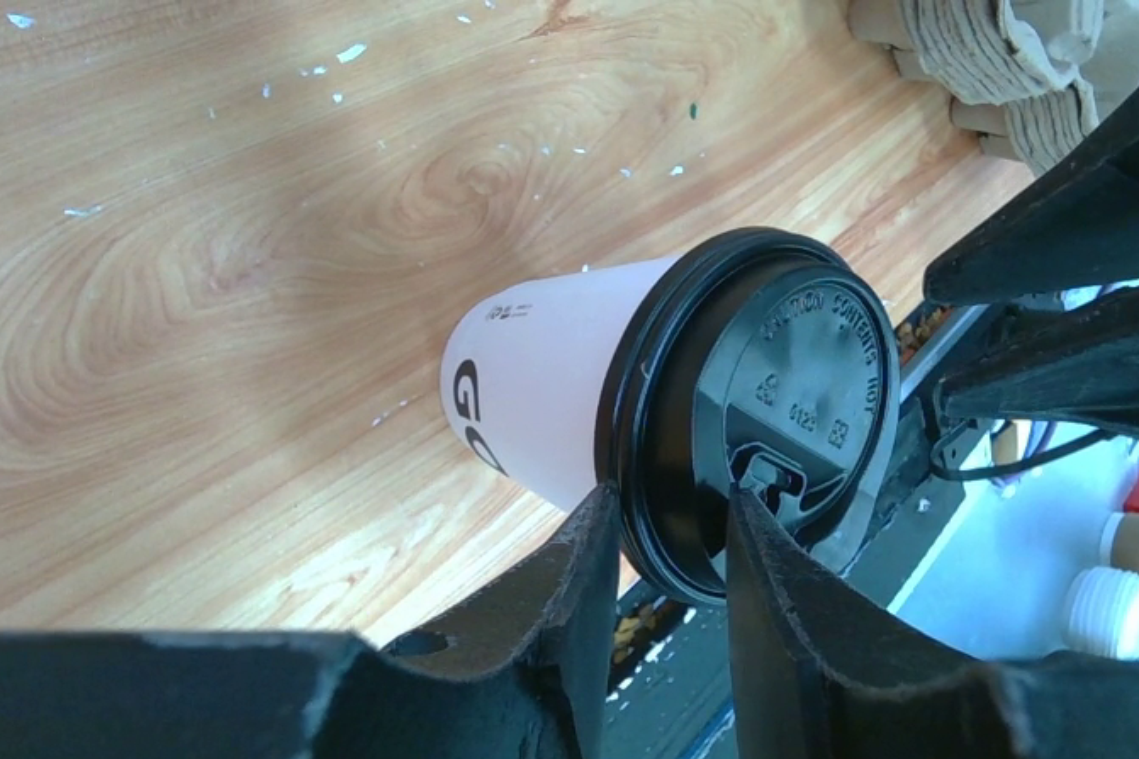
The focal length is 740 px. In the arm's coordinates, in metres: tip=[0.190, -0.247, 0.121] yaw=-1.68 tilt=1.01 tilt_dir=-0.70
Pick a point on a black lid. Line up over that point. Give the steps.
Black lid: at (752, 381)
Spot straight below the gripper: (671, 500)
Gap right in the picture ≈ 0.016 m
Gap up in the picture ≈ 0.024 m
Picture right, in the arm's axes = (cos(yaw), sin(yaw)) = (cos(-1.68), sin(-1.68)) = (-0.109, -0.994)
Picture up, in the arm's axes = (-sin(yaw), cos(yaw)) = (0.994, -0.109)
Move = gap right × picture right + gap up × picture up = 0.016 × (-0.109, -0.994) + 0.024 × (0.994, -0.109) = (0.022, -0.019) m
New position = tip + move = (0.190, -0.247) + (0.022, -0.019) = (0.212, -0.266) m
Length of the move = √(0.022² + (-0.019)²) = 0.029 m
Lined up to begin with (within 0.02 m)? 0.029 ≥ 0.02, so no
